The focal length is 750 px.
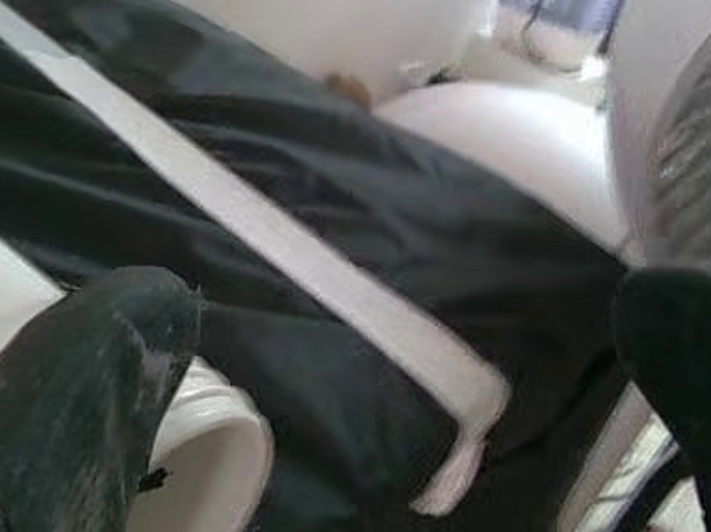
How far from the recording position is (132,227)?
10.28 inches

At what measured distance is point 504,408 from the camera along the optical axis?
0.251m

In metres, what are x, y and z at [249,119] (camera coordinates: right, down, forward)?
(-0.050, -0.070, 0.354)

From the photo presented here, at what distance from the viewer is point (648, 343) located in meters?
0.094

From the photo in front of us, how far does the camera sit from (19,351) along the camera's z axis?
0.072 m

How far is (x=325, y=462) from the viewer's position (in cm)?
20.3

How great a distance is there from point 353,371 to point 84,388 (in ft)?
0.548

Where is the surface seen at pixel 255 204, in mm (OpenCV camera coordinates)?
(-40, -24, 296)

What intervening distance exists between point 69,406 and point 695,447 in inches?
2.56

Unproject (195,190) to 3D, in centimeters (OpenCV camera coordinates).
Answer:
(-6.3, -3.0, 29.4)

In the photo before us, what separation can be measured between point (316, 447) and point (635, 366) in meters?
0.123

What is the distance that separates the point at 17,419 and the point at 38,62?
0.332m

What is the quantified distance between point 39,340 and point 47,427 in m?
0.012

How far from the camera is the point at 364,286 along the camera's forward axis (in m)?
0.270

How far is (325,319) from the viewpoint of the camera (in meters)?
0.250

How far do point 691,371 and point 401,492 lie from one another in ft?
0.460

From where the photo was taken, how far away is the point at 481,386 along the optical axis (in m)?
0.250

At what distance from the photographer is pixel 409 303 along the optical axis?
0.270 meters

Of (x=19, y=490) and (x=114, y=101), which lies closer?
(x=19, y=490)
